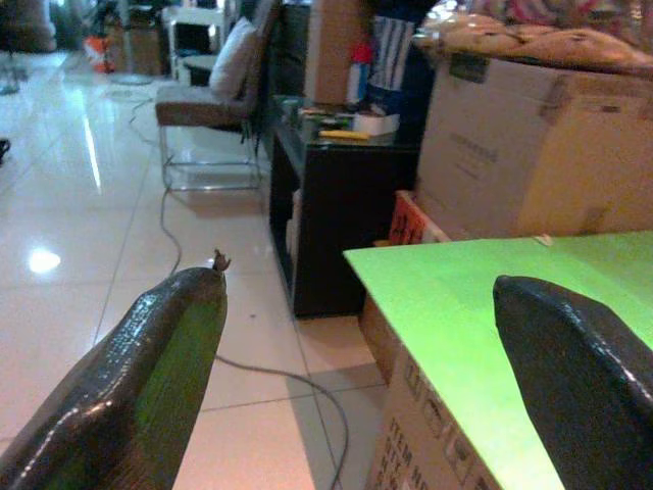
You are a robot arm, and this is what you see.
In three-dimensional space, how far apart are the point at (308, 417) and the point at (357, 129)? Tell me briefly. From the point at (308, 417) to the point at (357, 129) it is 68.0 cm.
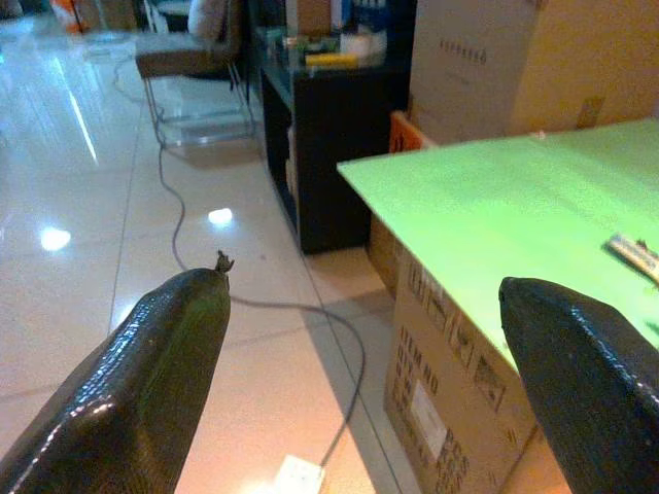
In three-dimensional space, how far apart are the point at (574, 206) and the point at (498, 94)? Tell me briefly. From the point at (574, 206) to the point at (498, 94) it is 26.4 cm.
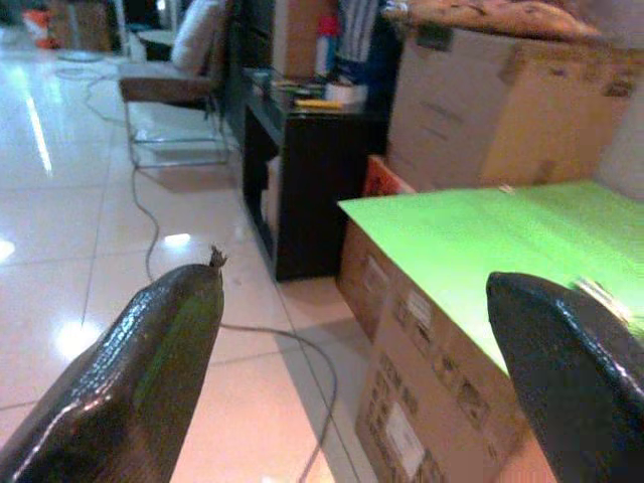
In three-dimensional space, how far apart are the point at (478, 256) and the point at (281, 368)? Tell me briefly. From the point at (478, 256) to the point at (281, 368) it is 61.6 cm.
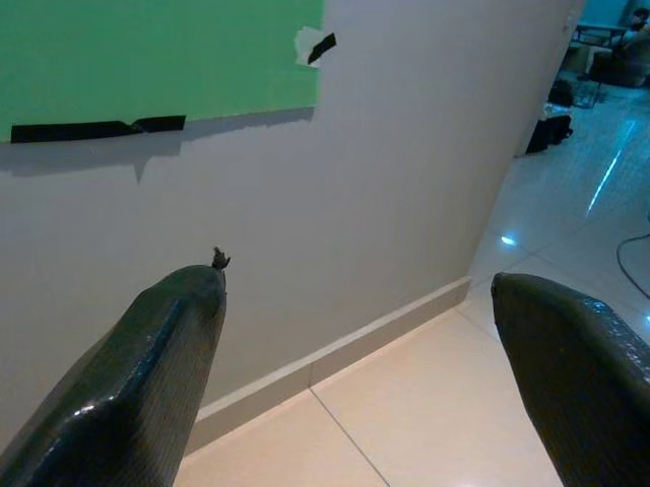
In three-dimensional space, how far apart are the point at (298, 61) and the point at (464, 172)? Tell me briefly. From the point at (298, 61) to the point at (464, 172) it is 49.8 cm.
